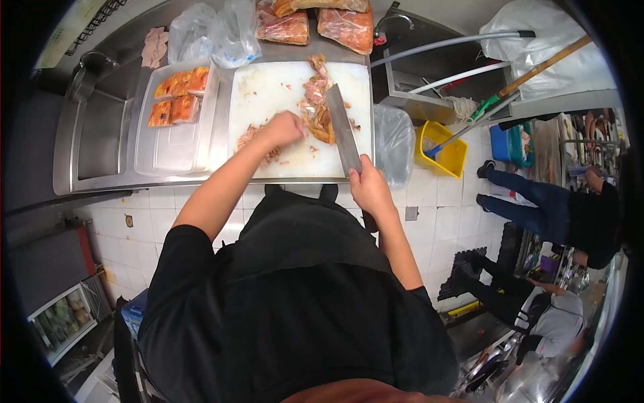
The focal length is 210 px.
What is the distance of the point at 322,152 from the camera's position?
0.528m

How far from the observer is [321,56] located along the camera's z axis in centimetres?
48.2

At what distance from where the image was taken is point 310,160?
53.0cm

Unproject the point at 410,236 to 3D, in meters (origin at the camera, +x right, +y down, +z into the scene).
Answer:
(0.744, 0.287, 1.565)

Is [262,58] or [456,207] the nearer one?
[262,58]

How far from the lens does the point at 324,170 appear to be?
0.528 metres

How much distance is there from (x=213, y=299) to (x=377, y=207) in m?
0.309

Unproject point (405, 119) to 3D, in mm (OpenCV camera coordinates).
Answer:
(430, -412, 921)

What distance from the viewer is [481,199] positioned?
1.582 m

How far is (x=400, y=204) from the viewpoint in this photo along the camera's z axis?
1502 millimetres

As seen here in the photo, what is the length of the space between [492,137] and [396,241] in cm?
229.5

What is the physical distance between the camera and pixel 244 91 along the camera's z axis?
0.490 metres

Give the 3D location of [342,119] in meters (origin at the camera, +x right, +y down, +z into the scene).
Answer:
(0.045, -0.168, 0.404)

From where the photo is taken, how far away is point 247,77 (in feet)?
1.600

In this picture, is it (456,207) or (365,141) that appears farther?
(456,207)

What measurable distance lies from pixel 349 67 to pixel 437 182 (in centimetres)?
135.4

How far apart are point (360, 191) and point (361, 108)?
0.907 feet

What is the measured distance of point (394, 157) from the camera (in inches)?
39.98

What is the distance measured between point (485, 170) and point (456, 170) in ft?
2.255

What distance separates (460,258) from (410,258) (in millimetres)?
1826
